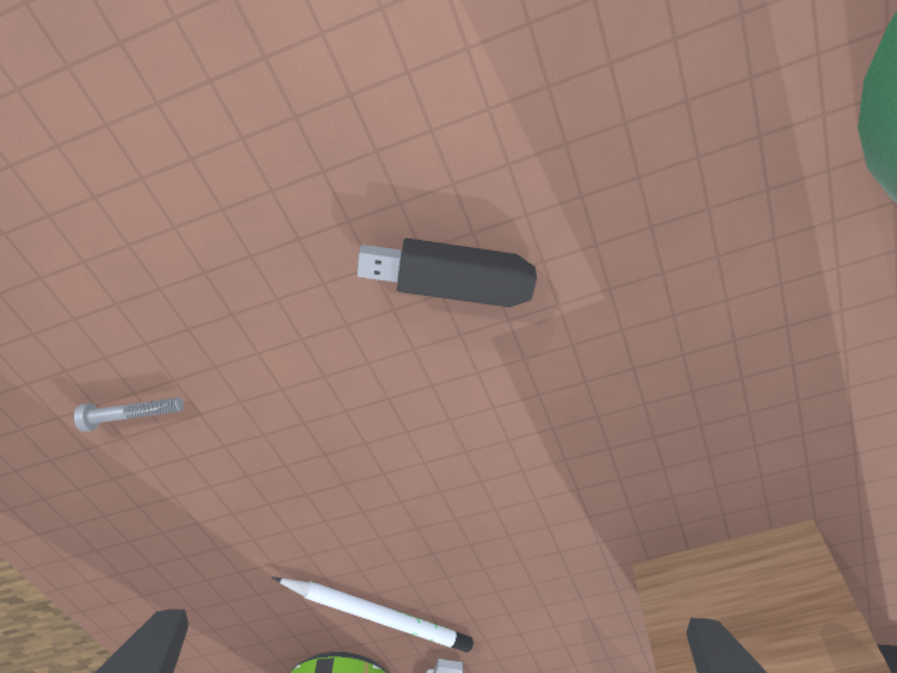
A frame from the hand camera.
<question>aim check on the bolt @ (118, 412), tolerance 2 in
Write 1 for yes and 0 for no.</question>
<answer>0</answer>
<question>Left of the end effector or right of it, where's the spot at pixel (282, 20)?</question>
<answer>I'd say left.</answer>
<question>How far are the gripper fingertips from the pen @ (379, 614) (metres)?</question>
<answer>Approximately 0.197 m.</answer>
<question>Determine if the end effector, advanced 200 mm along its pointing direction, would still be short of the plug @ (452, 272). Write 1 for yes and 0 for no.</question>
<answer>0</answer>
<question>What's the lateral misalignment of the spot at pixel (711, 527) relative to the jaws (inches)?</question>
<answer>Roughly 4.1 in to the right.</answer>
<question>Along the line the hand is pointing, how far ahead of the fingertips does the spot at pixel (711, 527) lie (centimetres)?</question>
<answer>Roughly 11.8 cm ahead of the tips.</answer>
